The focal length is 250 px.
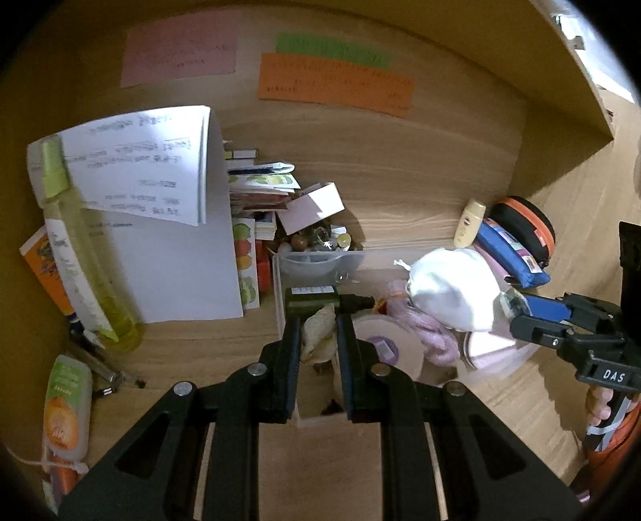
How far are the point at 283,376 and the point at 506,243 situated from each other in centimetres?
44.3

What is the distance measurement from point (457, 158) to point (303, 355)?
1.341 feet

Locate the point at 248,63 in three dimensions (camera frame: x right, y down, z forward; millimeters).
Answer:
(-82, -224, 206)

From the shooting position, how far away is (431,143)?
327 millimetres

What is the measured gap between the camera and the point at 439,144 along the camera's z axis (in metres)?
0.331

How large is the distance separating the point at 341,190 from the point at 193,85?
24.6 cm

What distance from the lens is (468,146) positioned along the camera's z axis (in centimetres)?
34.2

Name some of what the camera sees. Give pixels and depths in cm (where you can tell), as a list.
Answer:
- yellow-green spray bottle [76,256]
- dark green bottle [310,301]: 23.5 cm

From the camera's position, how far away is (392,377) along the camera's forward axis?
7.3cm

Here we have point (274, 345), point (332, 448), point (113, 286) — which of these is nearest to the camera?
point (274, 345)

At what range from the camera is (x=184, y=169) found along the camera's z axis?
11.4cm

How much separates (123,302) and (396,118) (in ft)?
1.339

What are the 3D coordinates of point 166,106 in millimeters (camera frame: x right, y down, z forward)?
(-182, -179, 206)

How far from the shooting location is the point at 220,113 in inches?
9.25

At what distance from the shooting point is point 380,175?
342 mm

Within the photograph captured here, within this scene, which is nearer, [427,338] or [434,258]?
[427,338]

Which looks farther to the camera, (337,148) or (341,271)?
(337,148)

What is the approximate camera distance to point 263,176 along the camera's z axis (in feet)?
0.733
